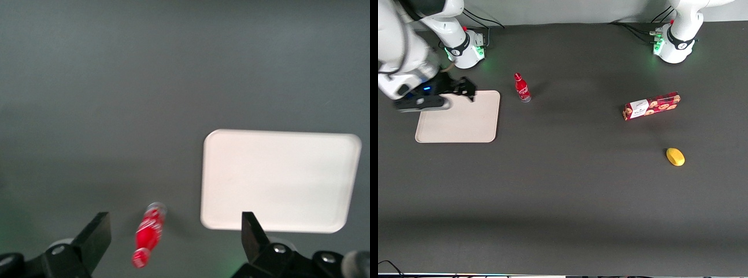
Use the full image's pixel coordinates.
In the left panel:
> How far must the jaws travel forward to reach the level of the coke bottle seen at (149, 234)? Reply in plain English.
The forward distance from the fingertips along the gripper's pointing direction to the coke bottle seen at (149, 234) is 31.6 centimetres.
> What lateral and vertical jog brings the TCP onto the line toward the coke bottle seen at (149, 234)? Reply in plain English.
Pointing the fingers straight at the coke bottle seen at (149, 234) calls for a shift of 7.8 centimetres left and 20.2 centimetres down.
